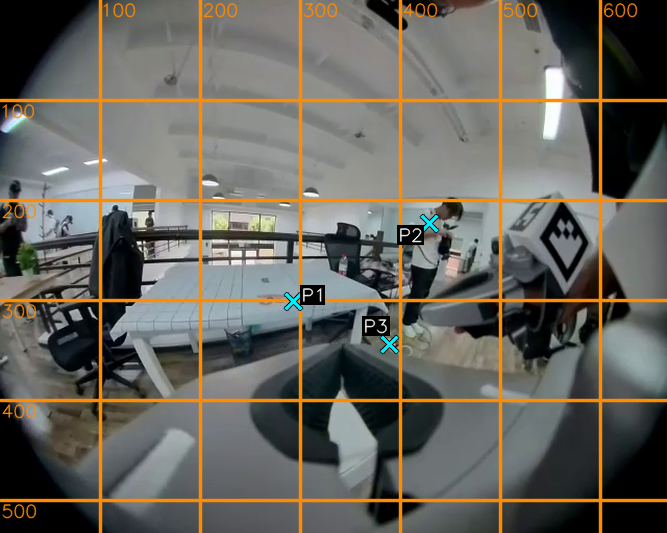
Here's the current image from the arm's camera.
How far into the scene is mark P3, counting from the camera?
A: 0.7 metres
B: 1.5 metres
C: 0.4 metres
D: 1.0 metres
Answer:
B
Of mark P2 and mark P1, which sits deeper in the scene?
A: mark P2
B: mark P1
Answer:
A
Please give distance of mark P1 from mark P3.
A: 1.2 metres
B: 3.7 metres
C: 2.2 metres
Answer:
A
